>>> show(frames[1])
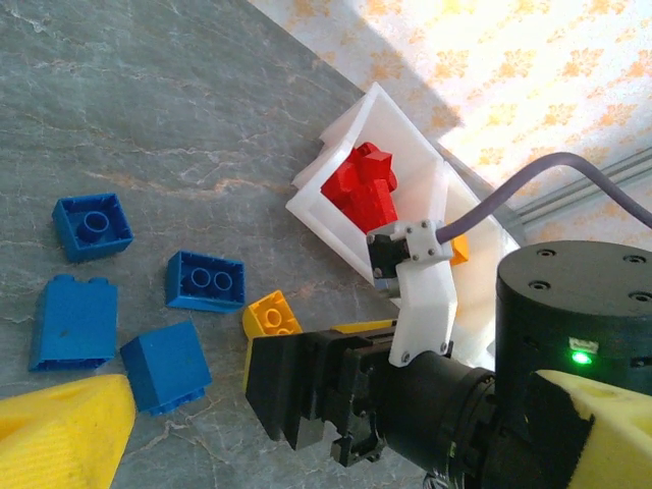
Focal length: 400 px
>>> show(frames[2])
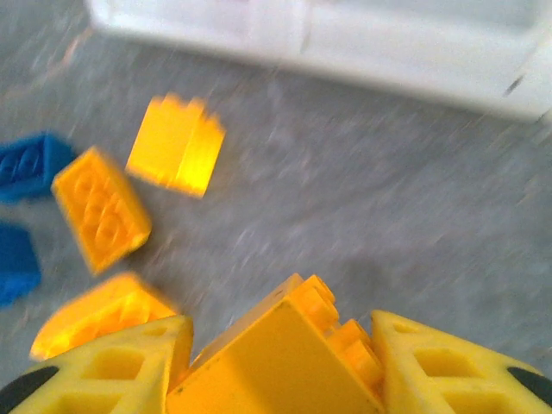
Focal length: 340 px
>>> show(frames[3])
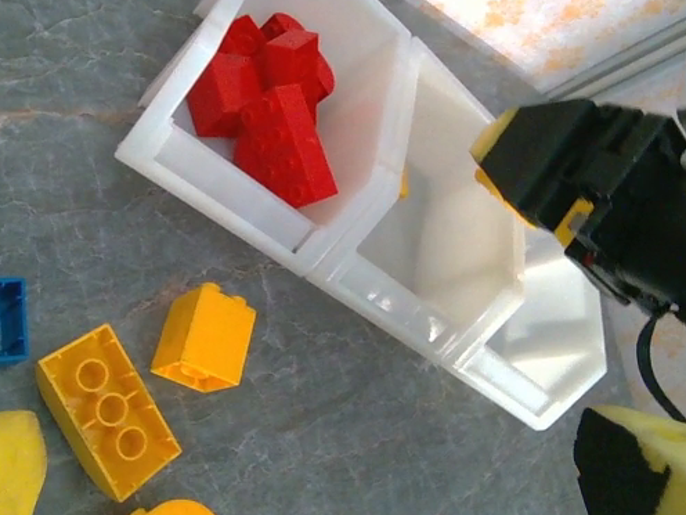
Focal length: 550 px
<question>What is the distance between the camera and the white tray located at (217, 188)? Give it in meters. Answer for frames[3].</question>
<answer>approximately 0.27 m</answer>
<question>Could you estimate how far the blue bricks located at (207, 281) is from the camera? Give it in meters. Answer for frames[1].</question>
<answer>approximately 0.26 m</answer>
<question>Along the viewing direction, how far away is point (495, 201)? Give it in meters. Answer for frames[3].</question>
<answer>approximately 0.40 m</answer>
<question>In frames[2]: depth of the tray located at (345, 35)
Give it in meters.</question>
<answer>approximately 0.15 m</answer>
